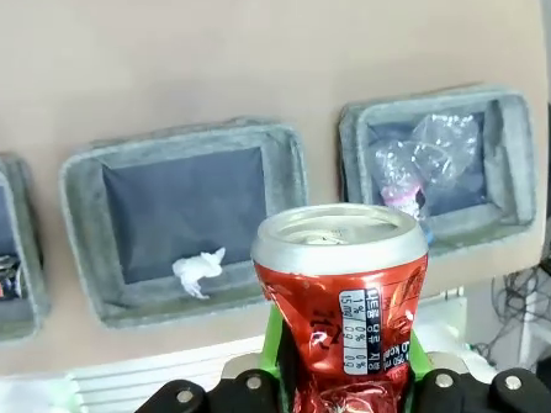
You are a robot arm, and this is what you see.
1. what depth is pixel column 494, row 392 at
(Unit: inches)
about 3.7 inches
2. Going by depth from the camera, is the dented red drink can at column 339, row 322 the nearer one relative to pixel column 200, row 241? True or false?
true
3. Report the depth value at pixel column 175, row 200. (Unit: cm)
about 57.4 centimetres
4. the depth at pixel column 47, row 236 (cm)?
about 54.9 centimetres
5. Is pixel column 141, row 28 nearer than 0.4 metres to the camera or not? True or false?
false
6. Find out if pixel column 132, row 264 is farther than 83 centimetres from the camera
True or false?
false
